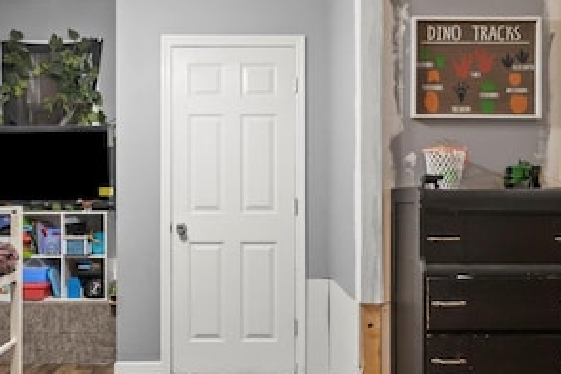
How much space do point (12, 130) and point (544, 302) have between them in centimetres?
349

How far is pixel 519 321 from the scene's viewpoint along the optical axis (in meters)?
2.76

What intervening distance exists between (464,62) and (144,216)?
204 cm

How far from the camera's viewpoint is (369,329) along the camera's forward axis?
3227mm

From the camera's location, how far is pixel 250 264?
420 cm

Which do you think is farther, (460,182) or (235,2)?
(235,2)

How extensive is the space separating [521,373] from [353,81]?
1.49 metres

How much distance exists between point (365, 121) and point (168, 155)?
141 cm

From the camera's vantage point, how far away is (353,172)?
3.37 metres

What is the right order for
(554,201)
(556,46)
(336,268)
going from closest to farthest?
(554,201) < (556,46) < (336,268)

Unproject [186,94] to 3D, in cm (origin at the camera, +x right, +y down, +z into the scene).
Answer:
(-59, -57, 415)

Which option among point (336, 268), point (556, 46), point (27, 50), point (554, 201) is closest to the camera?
point (554, 201)

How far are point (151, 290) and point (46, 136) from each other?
1350 millimetres

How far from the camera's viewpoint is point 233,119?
419 centimetres

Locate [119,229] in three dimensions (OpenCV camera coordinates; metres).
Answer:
(-0.99, 0.26, 4.09)

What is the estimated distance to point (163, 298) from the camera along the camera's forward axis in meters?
4.12

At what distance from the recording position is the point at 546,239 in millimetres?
2805

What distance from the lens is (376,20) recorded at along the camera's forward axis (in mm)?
3216

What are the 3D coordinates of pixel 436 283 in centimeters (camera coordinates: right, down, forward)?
(60, 38, 275)

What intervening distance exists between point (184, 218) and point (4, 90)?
1.74 metres

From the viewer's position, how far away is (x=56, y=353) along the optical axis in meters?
4.34

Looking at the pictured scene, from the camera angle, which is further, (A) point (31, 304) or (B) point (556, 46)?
(A) point (31, 304)
